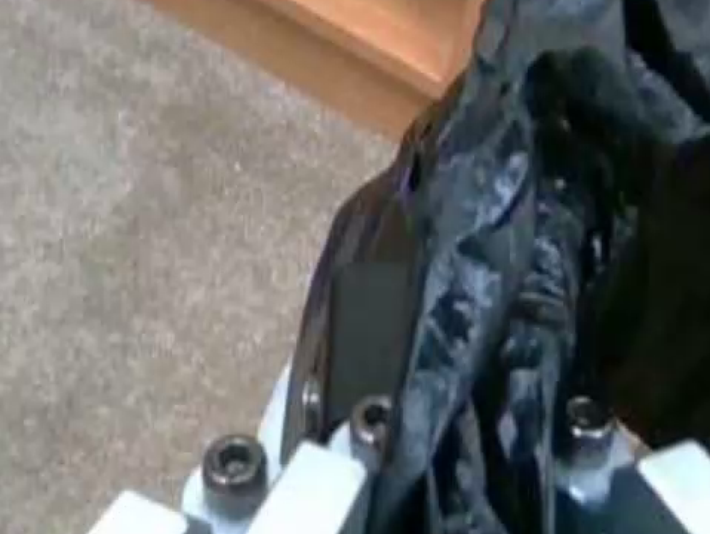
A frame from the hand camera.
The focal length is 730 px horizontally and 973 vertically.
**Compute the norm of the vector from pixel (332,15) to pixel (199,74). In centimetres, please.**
about 11.5 cm

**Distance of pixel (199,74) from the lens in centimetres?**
about 57.4 cm

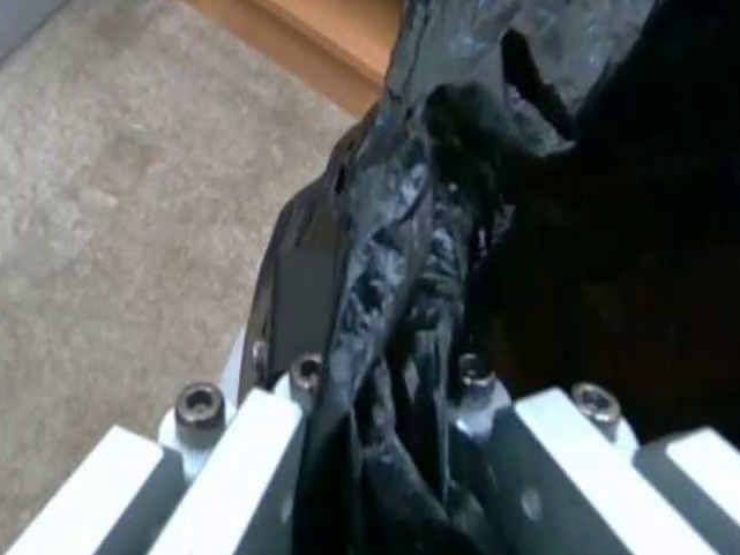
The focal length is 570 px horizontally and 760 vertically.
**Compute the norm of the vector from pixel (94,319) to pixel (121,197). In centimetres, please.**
about 11.3 cm

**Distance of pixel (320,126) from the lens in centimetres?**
about 70.5 cm

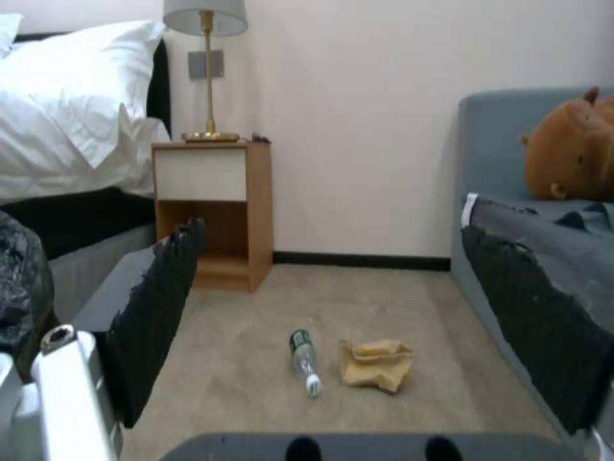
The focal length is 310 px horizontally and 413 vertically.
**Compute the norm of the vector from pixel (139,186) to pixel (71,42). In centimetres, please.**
about 60.1 cm

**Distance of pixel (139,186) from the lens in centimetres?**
about 122.4 cm

